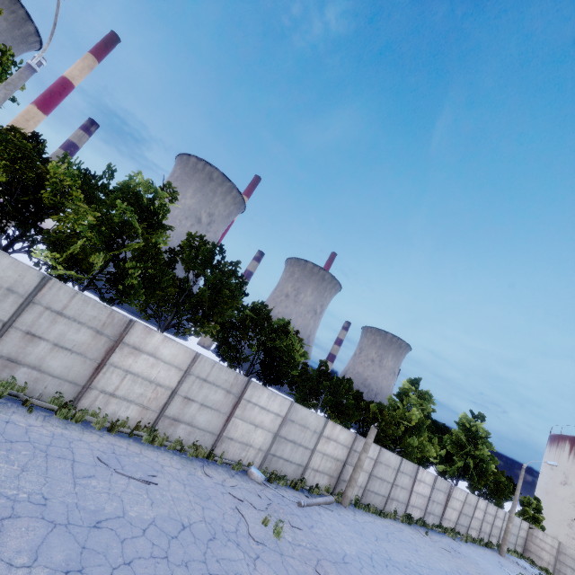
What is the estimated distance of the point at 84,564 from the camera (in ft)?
17.4

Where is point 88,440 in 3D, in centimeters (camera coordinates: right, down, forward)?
(-631, 486, 912)

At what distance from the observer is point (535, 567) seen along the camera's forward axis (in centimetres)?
3216

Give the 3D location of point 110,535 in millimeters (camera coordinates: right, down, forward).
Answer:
(-3826, 5337, 6199)

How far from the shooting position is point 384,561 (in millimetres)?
12391

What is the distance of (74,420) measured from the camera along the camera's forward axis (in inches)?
381

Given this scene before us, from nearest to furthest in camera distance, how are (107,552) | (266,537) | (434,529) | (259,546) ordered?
(107,552) → (259,546) → (266,537) → (434,529)

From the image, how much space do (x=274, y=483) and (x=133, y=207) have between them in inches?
598

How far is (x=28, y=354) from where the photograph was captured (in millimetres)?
9547

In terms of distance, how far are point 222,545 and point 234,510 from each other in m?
2.09

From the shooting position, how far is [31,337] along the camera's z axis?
31.4ft

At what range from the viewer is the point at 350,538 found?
42.0 feet

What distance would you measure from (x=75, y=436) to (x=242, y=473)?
7.36 meters

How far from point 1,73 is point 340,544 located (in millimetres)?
23954

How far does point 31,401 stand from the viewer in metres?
9.15

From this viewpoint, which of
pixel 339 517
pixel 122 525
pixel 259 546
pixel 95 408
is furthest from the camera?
pixel 339 517

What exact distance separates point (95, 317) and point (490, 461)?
1523 inches

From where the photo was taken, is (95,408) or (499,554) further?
(499,554)

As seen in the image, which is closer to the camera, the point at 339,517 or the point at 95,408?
the point at 95,408

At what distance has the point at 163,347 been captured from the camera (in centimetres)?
1188

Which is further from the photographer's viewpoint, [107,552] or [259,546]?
[259,546]

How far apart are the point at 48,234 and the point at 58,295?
310cm

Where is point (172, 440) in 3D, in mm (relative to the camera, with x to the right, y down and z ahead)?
(-4881, 6527, 12250)
